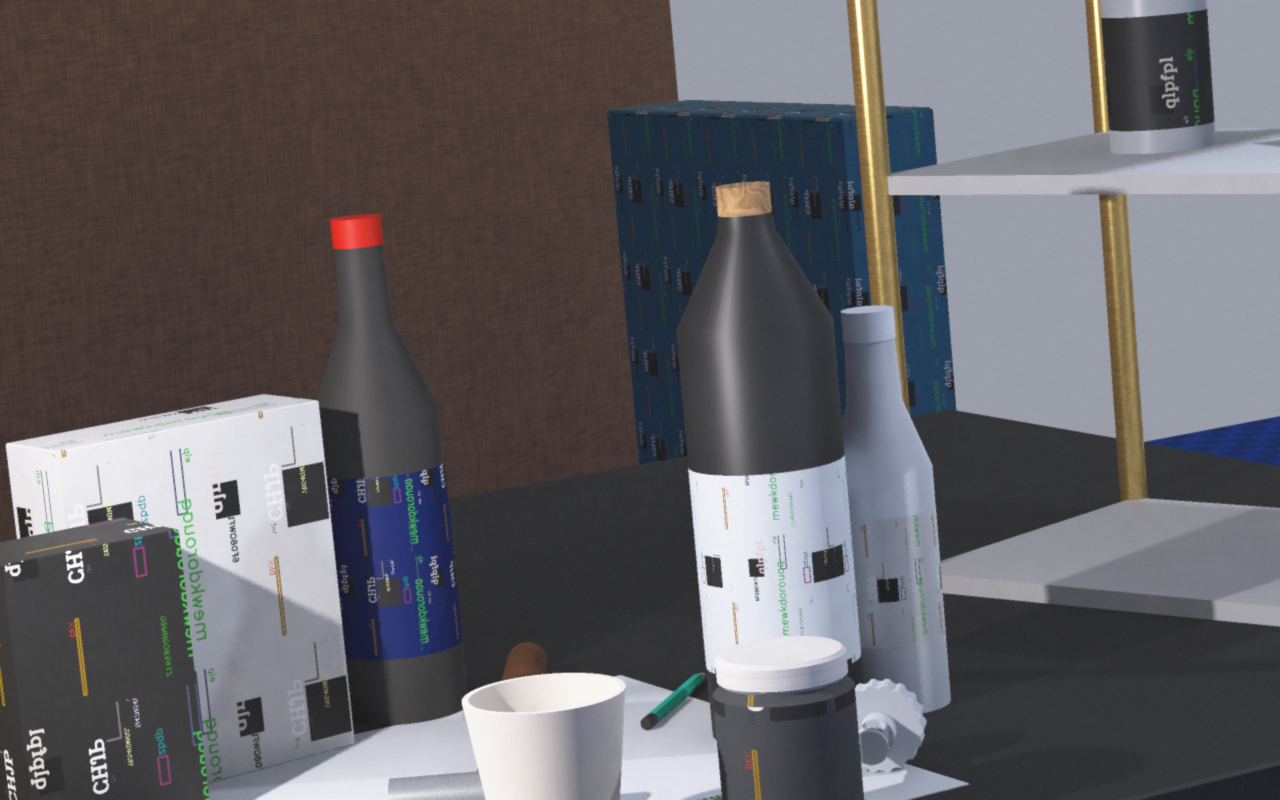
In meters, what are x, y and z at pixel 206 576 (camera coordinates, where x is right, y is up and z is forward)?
(-0.245, -0.100, 1.937)

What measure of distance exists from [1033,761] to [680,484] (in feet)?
3.134

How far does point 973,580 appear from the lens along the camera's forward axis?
225.2 centimetres

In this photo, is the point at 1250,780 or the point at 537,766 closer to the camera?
the point at 537,766

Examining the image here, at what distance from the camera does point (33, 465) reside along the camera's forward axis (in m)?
1.898

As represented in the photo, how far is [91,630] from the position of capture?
181.2cm

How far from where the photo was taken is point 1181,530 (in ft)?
7.686

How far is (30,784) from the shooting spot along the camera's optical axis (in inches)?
70.78

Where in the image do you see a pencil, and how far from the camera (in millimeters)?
(672, 701), 2015 millimeters

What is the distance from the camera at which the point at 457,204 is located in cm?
640.1

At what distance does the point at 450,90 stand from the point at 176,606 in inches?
180.80

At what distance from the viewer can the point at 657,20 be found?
6.987m

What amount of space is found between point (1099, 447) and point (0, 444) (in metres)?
2.948

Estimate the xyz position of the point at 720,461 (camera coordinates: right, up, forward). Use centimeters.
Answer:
(4.4, -3.4, 189.3)

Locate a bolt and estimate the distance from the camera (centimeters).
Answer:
[888, 724], 181.9 centimeters

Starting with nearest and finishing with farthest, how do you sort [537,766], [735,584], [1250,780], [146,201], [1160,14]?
[537,766]
[1250,780]
[735,584]
[1160,14]
[146,201]

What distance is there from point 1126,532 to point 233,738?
0.699 meters

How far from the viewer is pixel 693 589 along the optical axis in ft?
7.731

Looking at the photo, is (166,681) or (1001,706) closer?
(166,681)
